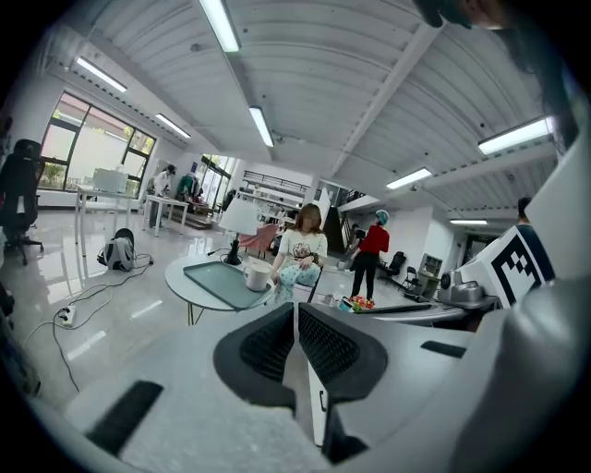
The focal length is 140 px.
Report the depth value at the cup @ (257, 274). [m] Roughly 0.53 m
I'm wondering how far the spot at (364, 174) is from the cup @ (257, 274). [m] Roughly 4.07 m
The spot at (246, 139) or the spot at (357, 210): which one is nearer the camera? The spot at (246, 139)
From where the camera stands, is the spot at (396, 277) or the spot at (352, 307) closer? The spot at (352, 307)
